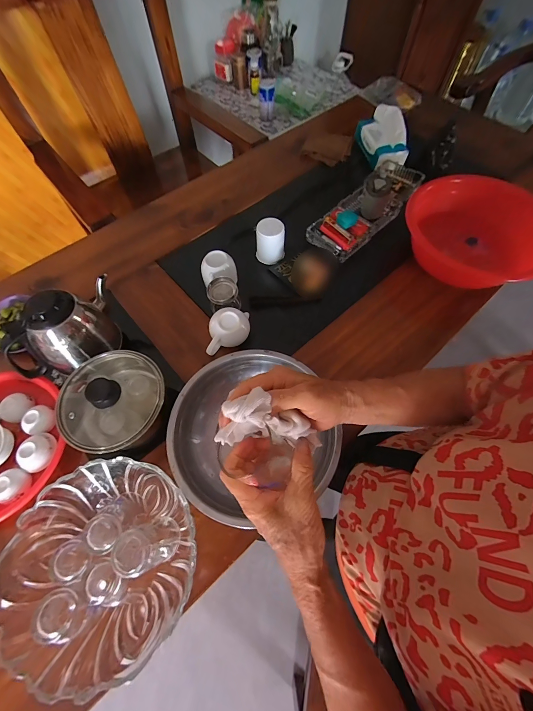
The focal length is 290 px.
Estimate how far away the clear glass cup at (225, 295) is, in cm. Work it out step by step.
Endpoints: (220, 276), (226, 307)
True size ≈ 6.5 cm
Size in pixels = √((226 - 220)² + (307 - 276)²) = 32 px
Distance = focal length · true size / size in pixels = 290 · 6.5 / 32 = 58.9 cm
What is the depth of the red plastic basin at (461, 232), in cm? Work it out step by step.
Endpoints: (406, 226), (532, 226)
True size ≈ 28.5 cm
Size in pixels = 532 - 406 = 126 px
Distance = focal length · true size / size in pixels = 290 · 28.5 / 126 = 65.6 cm
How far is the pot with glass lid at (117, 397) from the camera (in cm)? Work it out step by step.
Endpoints: (55, 405), (165, 405)
True size ≈ 17.9 cm
Size in pixels = 165 - 55 = 110 px
Distance = focal length · true size / size in pixels = 290 · 17.9 / 110 = 47.2 cm
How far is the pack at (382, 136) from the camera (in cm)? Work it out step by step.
Endpoints: (380, 104), (380, 164)
True size ≈ 17.1 cm
Size in pixels = 164 - 104 = 60 px
Distance = focal length · true size / size in pixels = 290 · 17.1 / 60 = 82.7 cm
